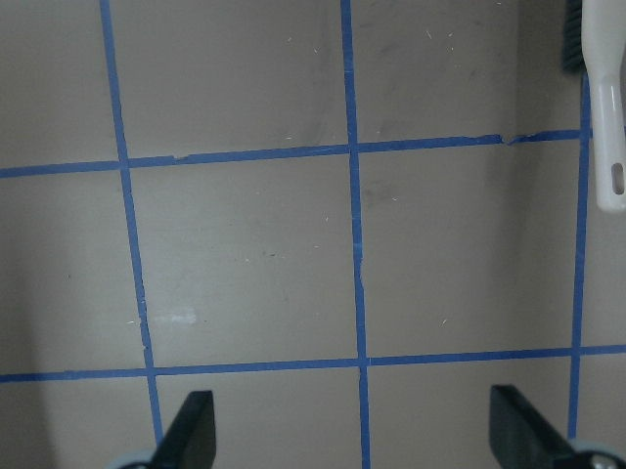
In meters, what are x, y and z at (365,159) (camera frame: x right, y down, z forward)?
(0.053, -0.080, 0.475)

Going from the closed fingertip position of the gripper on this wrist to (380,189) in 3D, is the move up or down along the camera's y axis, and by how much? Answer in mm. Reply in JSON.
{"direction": "up", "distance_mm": 108}

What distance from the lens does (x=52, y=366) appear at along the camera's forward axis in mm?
526

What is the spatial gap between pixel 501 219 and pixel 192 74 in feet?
1.168

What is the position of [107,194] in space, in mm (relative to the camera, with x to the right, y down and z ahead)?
(-223, -45, 488)

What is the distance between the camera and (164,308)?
51.0cm

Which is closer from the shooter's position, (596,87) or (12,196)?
(596,87)

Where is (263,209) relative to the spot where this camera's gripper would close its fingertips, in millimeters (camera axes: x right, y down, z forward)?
(-66, -86, 327)

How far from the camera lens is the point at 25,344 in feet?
1.711

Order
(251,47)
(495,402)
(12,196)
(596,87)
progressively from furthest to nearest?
(12,196) → (251,47) → (596,87) → (495,402)

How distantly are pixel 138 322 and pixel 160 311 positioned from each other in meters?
0.030

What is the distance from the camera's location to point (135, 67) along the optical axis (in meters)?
0.464

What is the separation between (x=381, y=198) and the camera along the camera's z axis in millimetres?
481

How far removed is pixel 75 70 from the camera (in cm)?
46.6

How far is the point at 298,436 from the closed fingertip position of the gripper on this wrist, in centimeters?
41.4

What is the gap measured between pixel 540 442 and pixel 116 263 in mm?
476

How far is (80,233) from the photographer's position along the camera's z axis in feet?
1.629

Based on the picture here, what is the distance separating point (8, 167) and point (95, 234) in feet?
0.380

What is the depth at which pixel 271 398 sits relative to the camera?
526mm

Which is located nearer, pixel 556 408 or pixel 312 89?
pixel 312 89

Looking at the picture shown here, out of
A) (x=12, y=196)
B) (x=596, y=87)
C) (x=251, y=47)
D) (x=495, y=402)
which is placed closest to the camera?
(x=495, y=402)

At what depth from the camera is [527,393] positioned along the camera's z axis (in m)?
0.516

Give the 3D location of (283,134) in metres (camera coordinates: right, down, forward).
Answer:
(-0.032, -0.106, 0.472)

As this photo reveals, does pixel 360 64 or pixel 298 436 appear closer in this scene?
pixel 360 64

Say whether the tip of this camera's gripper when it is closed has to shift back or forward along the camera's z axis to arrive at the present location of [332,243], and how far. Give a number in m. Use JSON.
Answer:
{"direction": "forward", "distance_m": 0.331}

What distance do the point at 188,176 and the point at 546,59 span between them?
0.384m

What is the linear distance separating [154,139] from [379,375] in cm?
35.8
